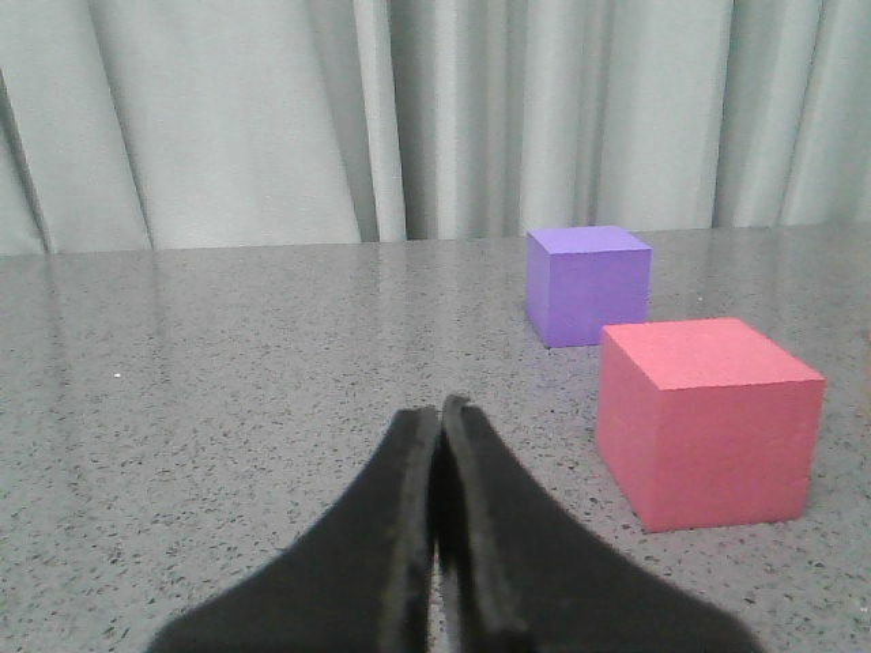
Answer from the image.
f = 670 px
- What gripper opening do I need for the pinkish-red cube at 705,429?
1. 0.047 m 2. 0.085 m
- 2. 0.085 m
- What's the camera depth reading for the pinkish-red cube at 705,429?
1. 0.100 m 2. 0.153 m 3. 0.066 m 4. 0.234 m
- 4. 0.234 m
